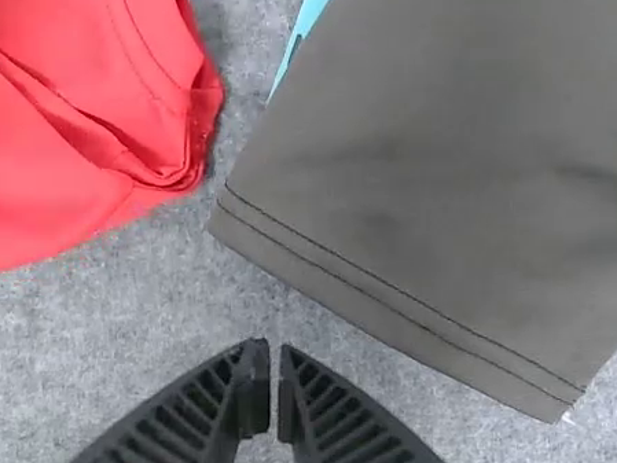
Q1. Tell me the distance from the viewpoint to the folded dark grey shirt @ (506, 149). Use m. Roughly is fine. Tell me briefly.
A1. In camera coordinates, the folded dark grey shirt @ (506, 149) has a depth of 0.22 m.

Q2. Depth reading at point (21, 87), in m? Roughly is fine. Tell me briefly.
A2. Along the camera's viewing axis, point (21, 87) is 0.23 m out.

Q3. In this photo, does point (292, 323) lie less than 0.63 m from the point the shot was taken from? (Y/N)
A3. Y

Q4. Is it point (231, 92) or point (577, 107) that's closer to the camera? Tell me briefly.
A4. Of point (231, 92) and point (577, 107), the shallower in depth is point (577, 107).

